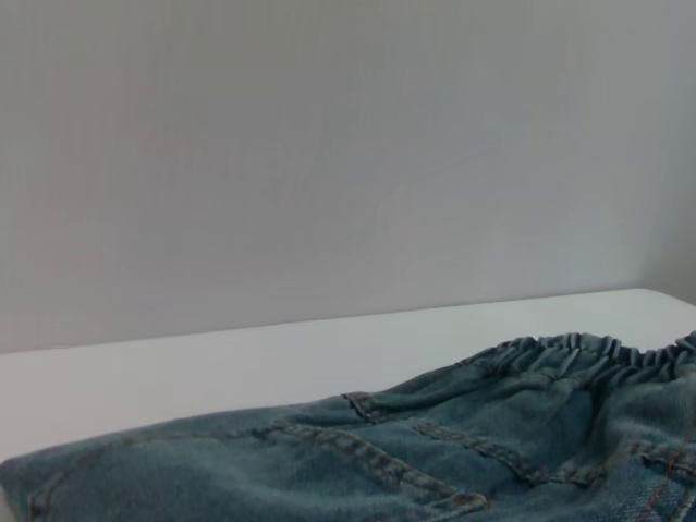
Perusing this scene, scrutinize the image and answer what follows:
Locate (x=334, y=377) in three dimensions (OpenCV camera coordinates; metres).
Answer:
(-0.008, 0.069, 0.392)

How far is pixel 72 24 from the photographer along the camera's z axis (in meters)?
0.310

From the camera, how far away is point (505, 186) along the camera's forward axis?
0.534 metres

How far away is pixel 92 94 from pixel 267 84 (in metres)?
0.100

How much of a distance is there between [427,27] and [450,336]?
0.214 m

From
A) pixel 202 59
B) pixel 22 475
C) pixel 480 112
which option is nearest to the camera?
pixel 22 475

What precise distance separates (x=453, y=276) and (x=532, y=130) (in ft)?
0.426

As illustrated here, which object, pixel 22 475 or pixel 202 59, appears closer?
pixel 22 475

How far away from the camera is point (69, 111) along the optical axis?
32.5 centimetres

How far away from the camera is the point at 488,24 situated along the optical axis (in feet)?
1.507

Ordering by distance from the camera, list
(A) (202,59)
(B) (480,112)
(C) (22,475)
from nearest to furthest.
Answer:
(C) (22,475) < (A) (202,59) < (B) (480,112)

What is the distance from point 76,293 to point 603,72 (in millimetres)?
434

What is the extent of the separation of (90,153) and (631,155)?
477 millimetres

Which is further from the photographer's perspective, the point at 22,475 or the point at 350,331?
the point at 350,331

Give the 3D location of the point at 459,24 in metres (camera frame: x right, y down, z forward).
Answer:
(0.074, -0.157, 0.446)

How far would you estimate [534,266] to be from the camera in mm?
597

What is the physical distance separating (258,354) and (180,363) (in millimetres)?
49

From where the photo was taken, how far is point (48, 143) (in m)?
0.325

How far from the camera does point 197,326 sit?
41.9 cm

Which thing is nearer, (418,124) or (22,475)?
(22,475)

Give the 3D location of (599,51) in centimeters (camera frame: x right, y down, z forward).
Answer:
(19.9, -16.6, 53.3)

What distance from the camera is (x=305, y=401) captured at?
0.360 meters

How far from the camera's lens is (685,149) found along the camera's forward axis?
0.662 m
